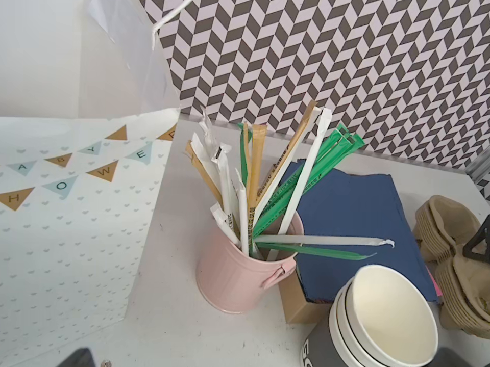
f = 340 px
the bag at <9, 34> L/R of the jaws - left
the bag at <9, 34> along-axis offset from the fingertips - 25.7 centimeters
